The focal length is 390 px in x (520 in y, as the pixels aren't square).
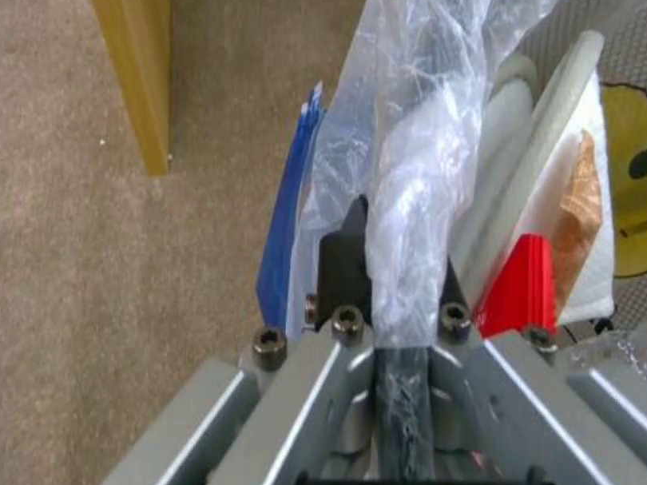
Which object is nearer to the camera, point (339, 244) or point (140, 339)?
point (339, 244)

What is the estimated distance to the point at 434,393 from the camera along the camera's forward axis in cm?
10.0

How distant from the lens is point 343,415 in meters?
0.097

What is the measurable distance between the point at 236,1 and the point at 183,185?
28.4 centimetres

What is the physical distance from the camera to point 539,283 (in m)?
0.143

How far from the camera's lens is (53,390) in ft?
1.344

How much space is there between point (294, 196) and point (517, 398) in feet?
0.358

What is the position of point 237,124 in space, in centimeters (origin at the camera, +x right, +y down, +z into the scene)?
(-12.2, -12.7, 55.7)

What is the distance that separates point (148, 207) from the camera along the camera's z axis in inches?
19.53

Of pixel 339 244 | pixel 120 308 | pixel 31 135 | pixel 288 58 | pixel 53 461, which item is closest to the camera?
pixel 339 244

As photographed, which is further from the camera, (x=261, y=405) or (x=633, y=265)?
(x=633, y=265)

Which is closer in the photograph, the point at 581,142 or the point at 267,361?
the point at 267,361

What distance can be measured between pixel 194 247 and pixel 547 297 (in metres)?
0.418

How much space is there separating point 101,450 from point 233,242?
0.211 metres

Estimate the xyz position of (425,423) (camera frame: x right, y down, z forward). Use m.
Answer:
(0.026, 0.035, 0.099)

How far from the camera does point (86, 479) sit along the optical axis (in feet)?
1.264

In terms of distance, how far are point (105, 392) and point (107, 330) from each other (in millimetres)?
51

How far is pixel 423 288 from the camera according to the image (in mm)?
100

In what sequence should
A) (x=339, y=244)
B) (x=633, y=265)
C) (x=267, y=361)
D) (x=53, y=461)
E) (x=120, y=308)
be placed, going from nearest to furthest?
(x=267, y=361)
(x=339, y=244)
(x=633, y=265)
(x=53, y=461)
(x=120, y=308)

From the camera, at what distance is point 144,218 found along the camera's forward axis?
1.607 ft

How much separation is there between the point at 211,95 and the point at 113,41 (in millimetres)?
215

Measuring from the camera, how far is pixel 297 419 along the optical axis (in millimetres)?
76

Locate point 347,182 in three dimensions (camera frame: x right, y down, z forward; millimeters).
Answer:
(9, -17, 147)
